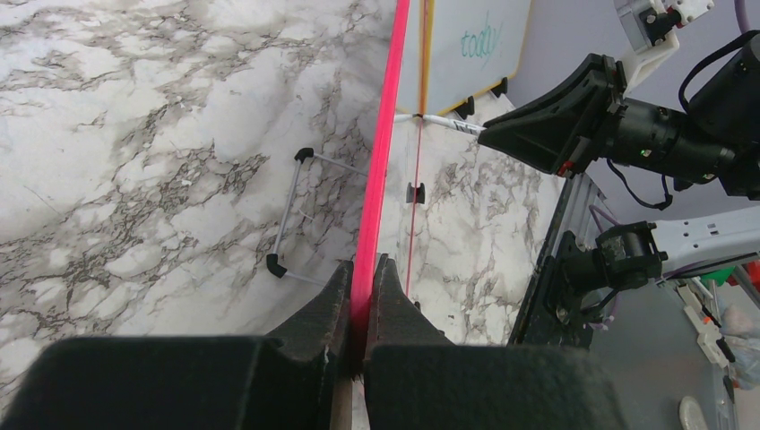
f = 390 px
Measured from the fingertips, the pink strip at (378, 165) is 43 mm away.
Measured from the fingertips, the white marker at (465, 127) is 298 mm away.
